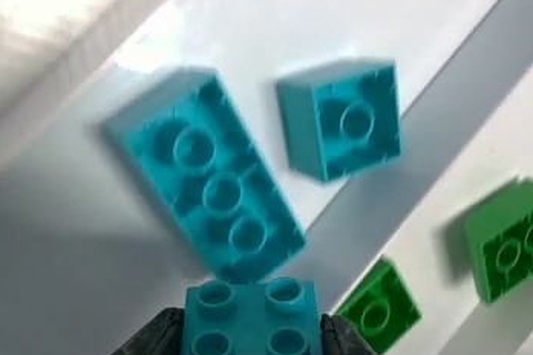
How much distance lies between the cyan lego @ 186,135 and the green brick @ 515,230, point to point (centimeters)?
14.7 cm
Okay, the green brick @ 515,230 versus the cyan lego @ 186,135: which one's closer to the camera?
the cyan lego
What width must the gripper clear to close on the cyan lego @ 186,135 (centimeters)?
3.1 cm
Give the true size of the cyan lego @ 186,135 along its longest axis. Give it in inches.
2.6 in
